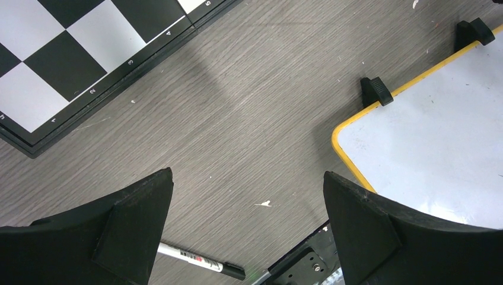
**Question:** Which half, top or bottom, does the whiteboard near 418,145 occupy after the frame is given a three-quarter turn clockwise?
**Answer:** top

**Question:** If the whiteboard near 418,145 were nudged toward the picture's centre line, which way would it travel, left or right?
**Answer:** left

